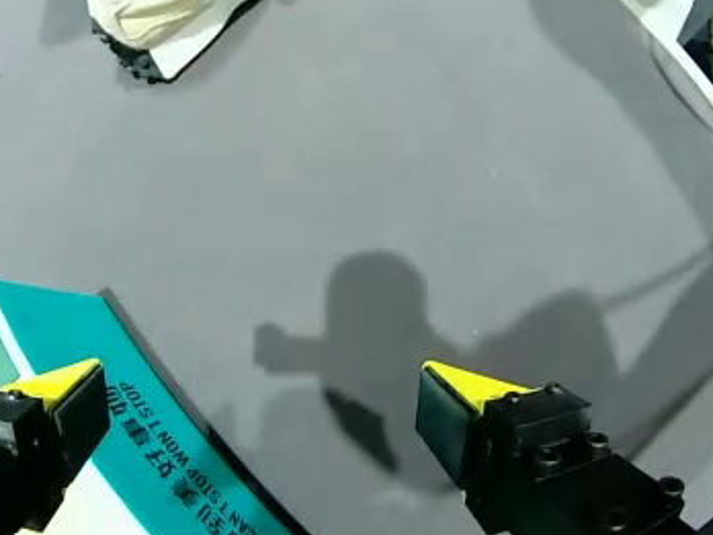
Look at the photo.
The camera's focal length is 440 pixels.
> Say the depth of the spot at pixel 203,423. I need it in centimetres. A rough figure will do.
It's about 30 centimetres away.
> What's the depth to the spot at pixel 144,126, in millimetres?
I'd say 328 millimetres.
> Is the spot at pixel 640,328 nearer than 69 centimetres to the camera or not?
yes
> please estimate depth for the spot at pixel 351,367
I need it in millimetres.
The camera is 314 millimetres from the spot at pixel 351,367.
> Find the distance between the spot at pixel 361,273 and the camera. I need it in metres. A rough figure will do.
Roughly 0.32 metres.
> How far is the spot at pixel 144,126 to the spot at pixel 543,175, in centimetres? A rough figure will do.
roughly 35 centimetres
